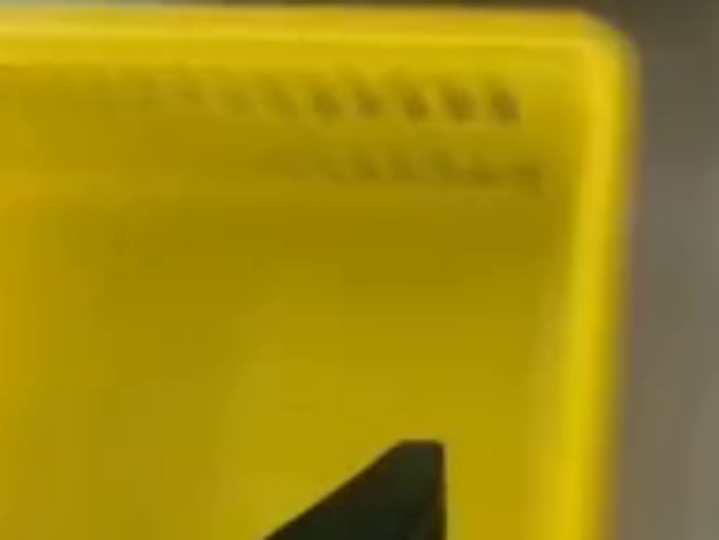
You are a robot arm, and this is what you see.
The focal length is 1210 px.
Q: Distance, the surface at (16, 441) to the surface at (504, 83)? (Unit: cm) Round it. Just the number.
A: 12
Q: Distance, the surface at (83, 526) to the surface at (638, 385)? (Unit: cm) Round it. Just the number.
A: 18
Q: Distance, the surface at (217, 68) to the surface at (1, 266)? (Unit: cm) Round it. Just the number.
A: 8
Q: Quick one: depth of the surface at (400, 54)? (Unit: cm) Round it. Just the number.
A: 18
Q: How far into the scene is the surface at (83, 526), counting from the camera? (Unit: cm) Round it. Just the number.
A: 24
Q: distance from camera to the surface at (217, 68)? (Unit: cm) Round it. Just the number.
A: 19
